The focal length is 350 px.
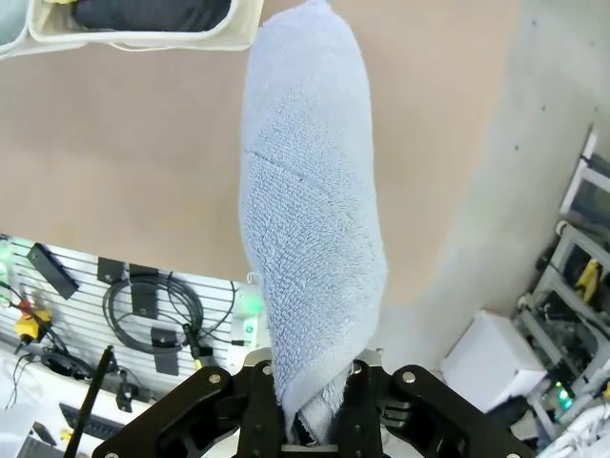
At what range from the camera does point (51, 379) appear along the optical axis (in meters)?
0.731

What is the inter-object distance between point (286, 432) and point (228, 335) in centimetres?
69.7

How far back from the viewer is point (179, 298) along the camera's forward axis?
69.2cm

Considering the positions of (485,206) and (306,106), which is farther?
(485,206)

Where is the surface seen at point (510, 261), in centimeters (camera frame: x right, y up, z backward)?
(108.1, -13.2, -160.8)

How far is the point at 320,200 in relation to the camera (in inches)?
4.53

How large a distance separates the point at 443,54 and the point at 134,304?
739 millimetres

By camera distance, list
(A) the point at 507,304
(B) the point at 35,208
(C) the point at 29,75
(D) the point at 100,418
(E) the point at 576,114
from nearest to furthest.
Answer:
(C) the point at 29,75
(B) the point at 35,208
(D) the point at 100,418
(E) the point at 576,114
(A) the point at 507,304

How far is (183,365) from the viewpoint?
2.566 feet

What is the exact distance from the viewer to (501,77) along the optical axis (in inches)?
15.45

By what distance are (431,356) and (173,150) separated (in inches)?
75.42

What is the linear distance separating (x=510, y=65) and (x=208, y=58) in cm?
135.2

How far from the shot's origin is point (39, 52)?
12.93 inches

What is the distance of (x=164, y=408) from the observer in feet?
0.283

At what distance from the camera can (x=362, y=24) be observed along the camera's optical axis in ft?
1.176

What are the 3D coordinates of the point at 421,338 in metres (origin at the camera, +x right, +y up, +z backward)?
(0.647, -0.565, -1.805)

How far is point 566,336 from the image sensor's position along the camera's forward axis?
61.95 inches

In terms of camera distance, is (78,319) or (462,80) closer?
(462,80)

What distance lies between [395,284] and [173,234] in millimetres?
348

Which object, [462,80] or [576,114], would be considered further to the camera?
[576,114]

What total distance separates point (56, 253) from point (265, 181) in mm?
752

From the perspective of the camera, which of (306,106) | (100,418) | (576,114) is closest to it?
(306,106)

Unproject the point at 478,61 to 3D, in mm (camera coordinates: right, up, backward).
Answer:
(231, 234, -381)
